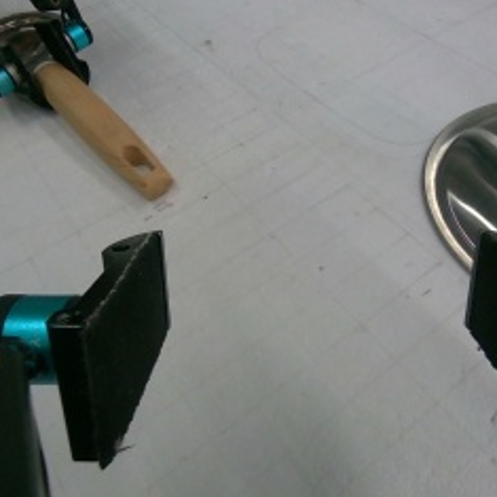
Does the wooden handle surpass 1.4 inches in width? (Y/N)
N.
